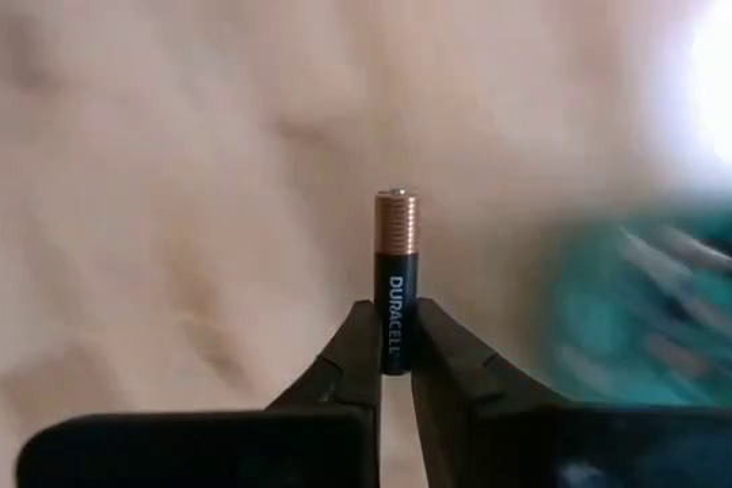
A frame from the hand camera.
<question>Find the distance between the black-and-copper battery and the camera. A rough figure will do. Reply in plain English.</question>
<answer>About 97 millimetres.</answer>
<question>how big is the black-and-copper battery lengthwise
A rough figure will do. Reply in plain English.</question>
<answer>It's 40 millimetres long.</answer>
